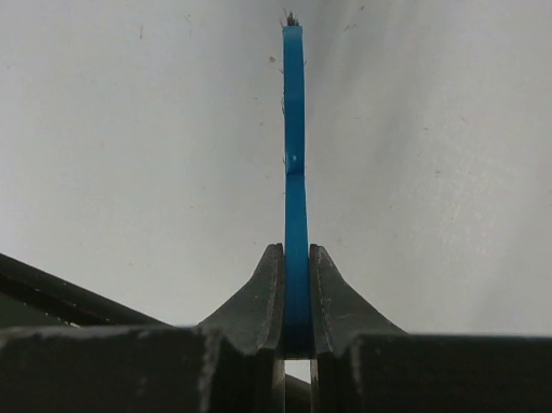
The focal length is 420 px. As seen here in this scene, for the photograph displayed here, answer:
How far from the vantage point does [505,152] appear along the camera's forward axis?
27.8 cm

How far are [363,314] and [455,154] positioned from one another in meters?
0.237

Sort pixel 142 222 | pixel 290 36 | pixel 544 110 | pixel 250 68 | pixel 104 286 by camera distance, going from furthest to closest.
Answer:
pixel 104 286
pixel 142 222
pixel 250 68
pixel 544 110
pixel 290 36

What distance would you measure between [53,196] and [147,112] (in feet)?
0.411

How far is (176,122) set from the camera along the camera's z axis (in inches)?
13.20

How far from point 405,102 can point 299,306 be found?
22.5 centimetres

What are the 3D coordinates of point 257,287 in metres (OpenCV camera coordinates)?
(-0.005, 0.019, 0.102)

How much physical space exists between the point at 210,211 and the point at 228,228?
0.020m

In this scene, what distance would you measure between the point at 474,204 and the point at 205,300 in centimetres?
23.4

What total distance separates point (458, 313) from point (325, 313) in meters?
0.273

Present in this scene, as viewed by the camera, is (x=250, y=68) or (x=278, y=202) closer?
(x=250, y=68)

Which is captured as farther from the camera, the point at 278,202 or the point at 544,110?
the point at 278,202

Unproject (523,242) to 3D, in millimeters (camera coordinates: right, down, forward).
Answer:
(178, 25, 291)

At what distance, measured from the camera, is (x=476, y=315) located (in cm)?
31.4

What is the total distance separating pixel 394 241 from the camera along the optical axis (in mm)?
315

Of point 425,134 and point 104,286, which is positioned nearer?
point 425,134

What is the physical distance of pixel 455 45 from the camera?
26.9cm

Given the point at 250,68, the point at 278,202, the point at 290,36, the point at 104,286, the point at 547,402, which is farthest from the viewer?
the point at 104,286

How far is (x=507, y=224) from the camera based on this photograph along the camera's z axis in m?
0.291

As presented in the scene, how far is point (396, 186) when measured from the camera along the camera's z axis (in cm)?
30.4

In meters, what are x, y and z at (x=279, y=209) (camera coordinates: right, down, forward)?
(0.002, 0.001, 0.333)

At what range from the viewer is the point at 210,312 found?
0.375 metres

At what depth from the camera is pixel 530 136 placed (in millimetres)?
271
